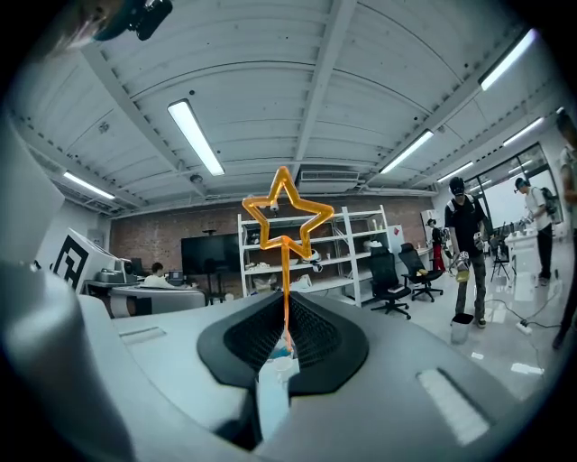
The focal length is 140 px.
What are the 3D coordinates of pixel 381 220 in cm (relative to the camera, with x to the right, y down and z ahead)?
(218.3, -16.0, 282.5)

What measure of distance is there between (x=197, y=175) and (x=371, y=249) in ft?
10.439

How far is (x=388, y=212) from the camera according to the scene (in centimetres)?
334.9

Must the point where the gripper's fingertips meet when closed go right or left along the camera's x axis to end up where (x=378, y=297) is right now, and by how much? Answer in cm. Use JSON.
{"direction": "right", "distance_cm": 133.4}

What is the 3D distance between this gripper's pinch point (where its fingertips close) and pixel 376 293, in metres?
2.325

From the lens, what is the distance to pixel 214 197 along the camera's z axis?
2831mm

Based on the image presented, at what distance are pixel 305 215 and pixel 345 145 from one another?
163.9cm

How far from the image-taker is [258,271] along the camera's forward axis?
2137mm

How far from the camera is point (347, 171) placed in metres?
2.488

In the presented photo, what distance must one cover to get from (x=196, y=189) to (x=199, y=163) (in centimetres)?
66.1

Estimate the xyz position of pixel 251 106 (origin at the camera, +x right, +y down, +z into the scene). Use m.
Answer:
(-0.413, -1.373, 1.209)

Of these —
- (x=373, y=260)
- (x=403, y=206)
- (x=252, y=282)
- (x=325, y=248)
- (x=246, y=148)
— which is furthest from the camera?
(x=403, y=206)

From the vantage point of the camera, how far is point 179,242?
2626 millimetres

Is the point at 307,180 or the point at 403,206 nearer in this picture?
the point at 307,180

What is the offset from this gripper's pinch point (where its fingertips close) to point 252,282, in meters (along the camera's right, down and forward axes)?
(-0.692, 1.034, 2.406)

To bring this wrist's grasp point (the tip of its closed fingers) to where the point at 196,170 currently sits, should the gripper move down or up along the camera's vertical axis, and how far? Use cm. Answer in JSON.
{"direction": "up", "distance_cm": 100.0}

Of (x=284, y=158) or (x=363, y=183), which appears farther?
(x=363, y=183)

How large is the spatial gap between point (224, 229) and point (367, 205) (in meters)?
3.579

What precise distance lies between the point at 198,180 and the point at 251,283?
6.806 feet

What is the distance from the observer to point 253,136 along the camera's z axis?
5.505 feet

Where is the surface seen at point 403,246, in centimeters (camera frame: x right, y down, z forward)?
(241.4, 40.7, 235.1)

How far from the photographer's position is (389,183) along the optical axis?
3.457 metres

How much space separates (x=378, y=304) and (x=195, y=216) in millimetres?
4281

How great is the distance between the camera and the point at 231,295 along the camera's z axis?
2.520 m

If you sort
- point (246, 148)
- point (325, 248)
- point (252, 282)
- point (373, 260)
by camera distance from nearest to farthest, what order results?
point (246, 148) → point (373, 260) → point (252, 282) → point (325, 248)

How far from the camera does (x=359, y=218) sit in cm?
307.6

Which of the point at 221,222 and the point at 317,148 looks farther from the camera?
the point at 221,222
